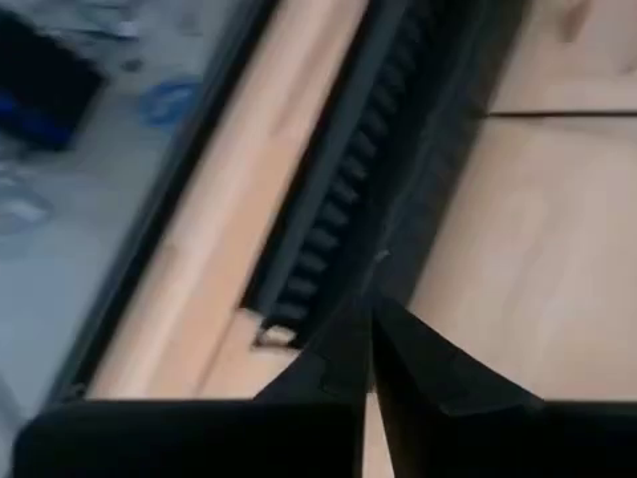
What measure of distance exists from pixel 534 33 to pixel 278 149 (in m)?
0.171

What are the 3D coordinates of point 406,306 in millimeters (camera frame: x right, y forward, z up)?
(45, 218, -34)

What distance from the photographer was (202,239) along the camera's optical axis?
31.7cm

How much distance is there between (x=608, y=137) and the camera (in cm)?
19.3

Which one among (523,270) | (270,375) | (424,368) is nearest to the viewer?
(424,368)

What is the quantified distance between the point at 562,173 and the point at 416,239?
0.247 ft

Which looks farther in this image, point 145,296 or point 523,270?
point 145,296

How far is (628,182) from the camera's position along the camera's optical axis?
183 mm

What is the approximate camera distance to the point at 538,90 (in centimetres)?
21.7

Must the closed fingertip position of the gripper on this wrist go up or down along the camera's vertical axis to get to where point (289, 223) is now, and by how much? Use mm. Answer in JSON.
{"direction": "up", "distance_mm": 29}

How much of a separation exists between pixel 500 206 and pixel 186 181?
23.7 centimetres

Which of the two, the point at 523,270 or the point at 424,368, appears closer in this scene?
the point at 424,368

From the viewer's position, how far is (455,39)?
22.5cm

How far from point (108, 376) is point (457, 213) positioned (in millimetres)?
278

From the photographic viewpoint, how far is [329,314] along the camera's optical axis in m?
0.222

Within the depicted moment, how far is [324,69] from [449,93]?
11.7cm

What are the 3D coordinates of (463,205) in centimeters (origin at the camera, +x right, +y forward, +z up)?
(7.5, 22.0, 1.7)

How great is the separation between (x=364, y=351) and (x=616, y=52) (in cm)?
21.8

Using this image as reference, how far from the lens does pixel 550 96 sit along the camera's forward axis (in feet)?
0.698

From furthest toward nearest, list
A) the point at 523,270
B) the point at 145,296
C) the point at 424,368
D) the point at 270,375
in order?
the point at 145,296, the point at 270,375, the point at 523,270, the point at 424,368

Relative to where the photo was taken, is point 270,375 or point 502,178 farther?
point 270,375

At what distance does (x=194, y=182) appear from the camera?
34.1 cm

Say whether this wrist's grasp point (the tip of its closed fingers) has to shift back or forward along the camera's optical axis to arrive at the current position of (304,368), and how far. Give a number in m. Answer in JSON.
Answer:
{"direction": "back", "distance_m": 0.042}

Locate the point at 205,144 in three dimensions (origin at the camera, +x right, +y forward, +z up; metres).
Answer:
(-0.090, 0.345, 0.075)

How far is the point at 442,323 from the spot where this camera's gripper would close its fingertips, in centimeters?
11.1

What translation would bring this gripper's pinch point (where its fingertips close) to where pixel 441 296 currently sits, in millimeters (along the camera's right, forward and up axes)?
(47, 103, -9)

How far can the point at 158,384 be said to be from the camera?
29.5cm
